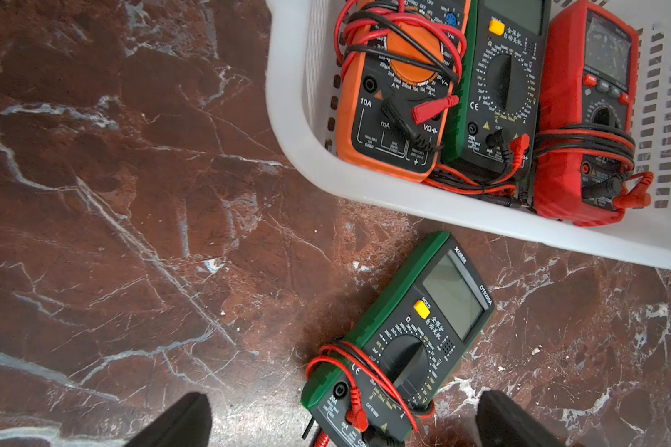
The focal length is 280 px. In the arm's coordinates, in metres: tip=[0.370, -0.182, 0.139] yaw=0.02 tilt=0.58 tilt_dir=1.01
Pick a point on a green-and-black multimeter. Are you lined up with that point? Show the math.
Green-and-black multimeter: at (399, 354)
Going straight down, the gripper lands at: (286, 319)
Error right in the picture ≈ 0.077 m
Error up in the picture ≈ -0.023 m
Picture right, in the arm's axes = (cos(yaw), sin(yaw)) = (cos(0.02), sin(0.02)) = (1.000, 0.020)
Picture up, in the arm's axes = (-sin(yaw), cos(yaw)) = (-0.020, 1.000)
Move = error right * picture right + error up * picture up = 0.077 * (1.000, 0.020) + (-0.023) * (-0.020, 1.000) = (0.077, -0.021) m
New position = tip + move = (0.370, -0.182) + (0.077, -0.021) = (0.447, -0.203) m
Length of the move = sqrt(0.077^2 + (-0.021)^2) = 0.080 m
Lined up (within 0.02 m)? 0.080 >= 0.02, so no
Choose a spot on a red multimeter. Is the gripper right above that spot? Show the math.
Red multimeter: at (585, 112)
Going straight down, the gripper lands at: (286, 319)
Error right in the picture ≈ 0.236 m
Error up in the picture ≈ 0.155 m
Picture right, in the arm's axes = (cos(yaw), sin(yaw)) = (cos(0.02), sin(0.02)) = (1.000, 0.020)
Picture up, in the arm's axes = (-sin(yaw), cos(yaw)) = (-0.020, 1.000)
Move = error right * picture right + error up * picture up = 0.236 * (1.000, 0.020) + 0.155 * (-0.020, 1.000) = (0.233, 0.160) m
New position = tip + move = (0.370, -0.182) + (0.233, 0.160) = (0.603, -0.022) m
Length of the move = sqrt(0.233^2 + 0.160^2) = 0.283 m
Lined up (within 0.02 m)? 0.283 >= 0.02, so no
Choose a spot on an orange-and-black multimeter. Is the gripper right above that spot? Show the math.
Orange-and-black multimeter: at (395, 85)
Going straight down, the gripper lands at: (286, 319)
Error right in the picture ≈ 0.064 m
Error up in the picture ≈ 0.152 m
Picture right, in the arm's axes = (cos(yaw), sin(yaw)) = (cos(0.02), sin(0.02)) = (1.000, 0.020)
Picture up, in the arm's axes = (-sin(yaw), cos(yaw)) = (-0.020, 1.000)
Move = error right * picture right + error up * picture up = 0.064 * (1.000, 0.020) + 0.152 * (-0.020, 1.000) = (0.061, 0.153) m
New position = tip + move = (0.370, -0.182) + (0.061, 0.153) = (0.431, -0.029) m
Length of the move = sqrt(0.061^2 + 0.153^2) = 0.165 m
Lined up (within 0.02 m)? 0.165 >= 0.02, so no
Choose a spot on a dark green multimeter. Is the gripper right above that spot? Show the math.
Dark green multimeter: at (503, 77)
Going straight down, the gripper lands at: (286, 319)
Error right in the picture ≈ 0.170 m
Error up in the picture ≈ 0.181 m
Picture right, in the arm's axes = (cos(yaw), sin(yaw)) = (cos(0.02), sin(0.02)) = (1.000, 0.020)
Picture up, in the arm's axes = (-sin(yaw), cos(yaw)) = (-0.020, 1.000)
Move = error right * picture right + error up * picture up = 0.170 * (1.000, 0.020) + 0.181 * (-0.020, 1.000) = (0.166, 0.184) m
New position = tip + move = (0.370, -0.182) + (0.166, 0.184) = (0.536, 0.002) m
Length of the move = sqrt(0.166^2 + 0.184^2) = 0.248 m
Lined up (within 0.02 m)? 0.248 >= 0.02, so no
